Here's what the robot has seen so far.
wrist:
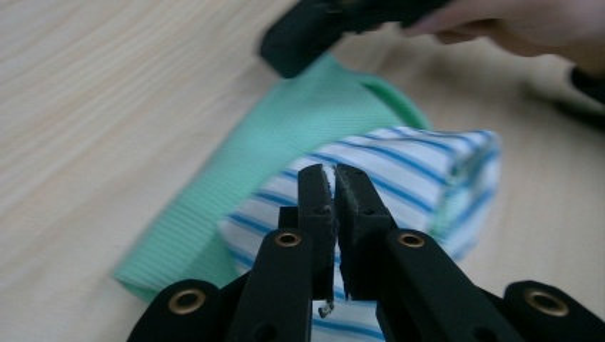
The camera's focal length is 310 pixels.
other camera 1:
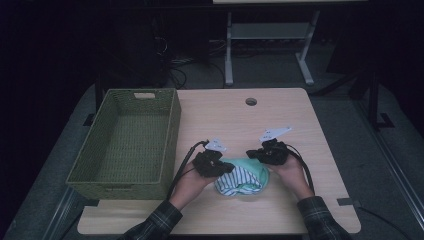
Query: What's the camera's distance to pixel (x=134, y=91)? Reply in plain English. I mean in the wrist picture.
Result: Somewhere near 182 millimetres.
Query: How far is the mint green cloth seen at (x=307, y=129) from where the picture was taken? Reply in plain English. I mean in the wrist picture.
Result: 180 millimetres.
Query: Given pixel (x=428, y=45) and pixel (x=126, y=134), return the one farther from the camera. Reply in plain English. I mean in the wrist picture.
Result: Pixel (x=428, y=45), by depth.
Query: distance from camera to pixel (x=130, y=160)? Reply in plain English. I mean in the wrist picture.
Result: Roughly 162 millimetres.
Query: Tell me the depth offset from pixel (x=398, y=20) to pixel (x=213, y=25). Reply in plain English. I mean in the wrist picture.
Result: Pixel (x=213, y=25) is 84 millimetres farther back.
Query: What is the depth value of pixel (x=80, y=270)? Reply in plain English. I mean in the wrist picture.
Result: Its depth is about 135 millimetres.
